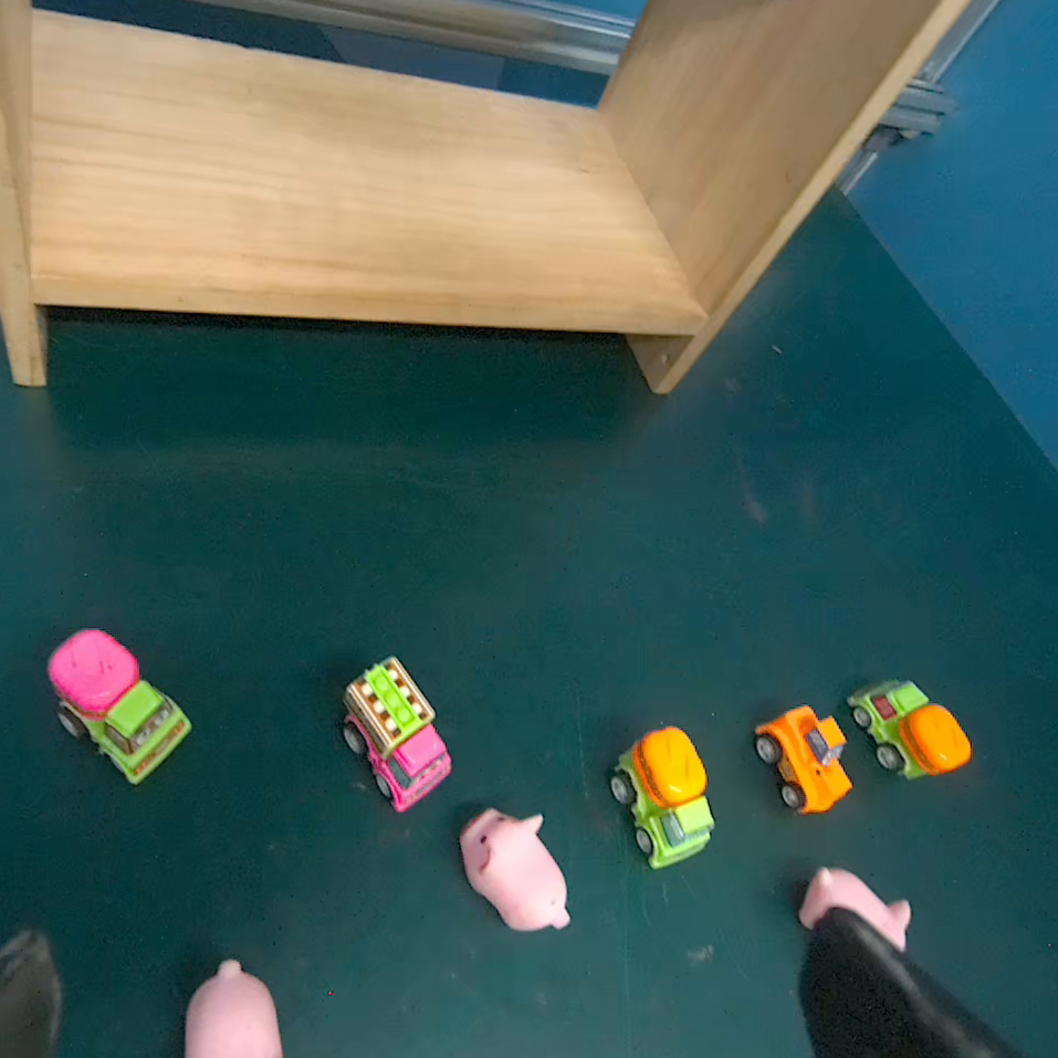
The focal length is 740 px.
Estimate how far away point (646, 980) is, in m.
0.312
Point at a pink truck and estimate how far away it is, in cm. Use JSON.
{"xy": [391, 731], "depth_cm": 29.7}
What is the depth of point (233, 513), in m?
0.362
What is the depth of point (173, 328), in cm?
40.7
